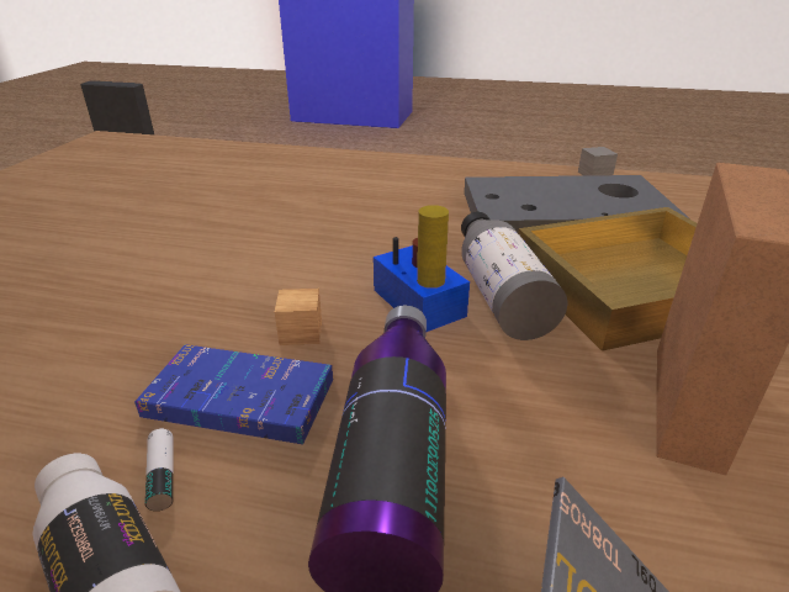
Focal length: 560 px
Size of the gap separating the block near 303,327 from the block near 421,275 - 6.0 centimeters
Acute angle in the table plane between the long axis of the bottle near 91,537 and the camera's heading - 40°
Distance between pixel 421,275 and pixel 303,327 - 9.9 centimeters
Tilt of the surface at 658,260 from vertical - 90°
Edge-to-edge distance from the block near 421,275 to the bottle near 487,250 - 1.2 centimeters
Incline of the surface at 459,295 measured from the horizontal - 90°
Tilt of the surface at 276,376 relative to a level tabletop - 0°
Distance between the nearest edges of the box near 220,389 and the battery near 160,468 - 1.5 centimeters
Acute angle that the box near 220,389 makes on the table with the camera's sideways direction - 12°
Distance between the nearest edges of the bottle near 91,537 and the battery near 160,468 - 0.8 centimeters
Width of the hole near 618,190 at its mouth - 4.4 centimeters
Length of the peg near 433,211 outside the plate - 6.0 centimeters
